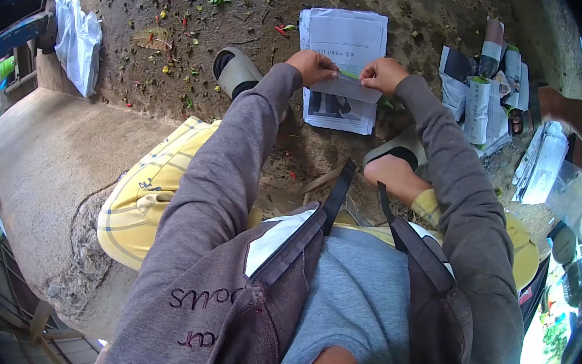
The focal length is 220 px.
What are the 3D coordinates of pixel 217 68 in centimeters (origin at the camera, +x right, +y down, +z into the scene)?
(-18.4, -28.6, 47.1)

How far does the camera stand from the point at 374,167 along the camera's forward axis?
0.477 meters

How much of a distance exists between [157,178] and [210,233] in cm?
14.5

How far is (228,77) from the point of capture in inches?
18.20

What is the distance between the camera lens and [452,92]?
358 mm

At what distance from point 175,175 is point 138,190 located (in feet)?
0.208

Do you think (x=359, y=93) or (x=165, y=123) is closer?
(x=359, y=93)

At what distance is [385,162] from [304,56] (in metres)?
0.289

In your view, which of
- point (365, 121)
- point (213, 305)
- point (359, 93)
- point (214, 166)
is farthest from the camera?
point (365, 121)

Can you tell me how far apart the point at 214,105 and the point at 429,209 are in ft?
1.989

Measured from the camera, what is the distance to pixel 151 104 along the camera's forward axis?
2.018 ft

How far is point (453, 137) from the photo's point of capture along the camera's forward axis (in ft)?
0.787

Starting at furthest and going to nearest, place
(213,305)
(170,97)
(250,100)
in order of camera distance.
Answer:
(170,97)
(250,100)
(213,305)

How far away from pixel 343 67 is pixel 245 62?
0.230 m

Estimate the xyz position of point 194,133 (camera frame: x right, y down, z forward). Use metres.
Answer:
(-0.189, -0.096, 0.387)

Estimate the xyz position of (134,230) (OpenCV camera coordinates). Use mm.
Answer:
(-221, 69, 242)

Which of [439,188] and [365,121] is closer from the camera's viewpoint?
[439,188]

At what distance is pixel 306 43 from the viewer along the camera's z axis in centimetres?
41.8

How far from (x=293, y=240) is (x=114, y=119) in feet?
2.718

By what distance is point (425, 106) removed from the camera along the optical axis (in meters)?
0.267

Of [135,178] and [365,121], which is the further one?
[365,121]

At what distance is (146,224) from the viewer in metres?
0.252

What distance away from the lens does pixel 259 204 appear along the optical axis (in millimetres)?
780
